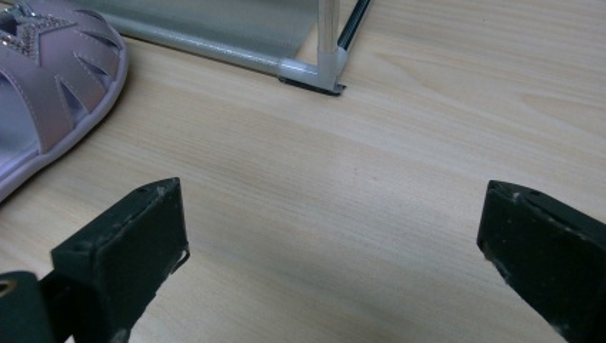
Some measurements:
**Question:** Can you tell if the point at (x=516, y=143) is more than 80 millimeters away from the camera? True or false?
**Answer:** True.

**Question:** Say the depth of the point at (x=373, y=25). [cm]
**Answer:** 21.3 centimeters.

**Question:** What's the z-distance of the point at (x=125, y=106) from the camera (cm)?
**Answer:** 18.2 centimeters.

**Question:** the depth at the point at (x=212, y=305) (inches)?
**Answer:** 5.1 inches.

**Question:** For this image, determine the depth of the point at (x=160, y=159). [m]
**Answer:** 0.164 meters.

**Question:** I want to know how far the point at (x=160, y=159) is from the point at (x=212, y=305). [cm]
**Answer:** 8.1 centimeters.

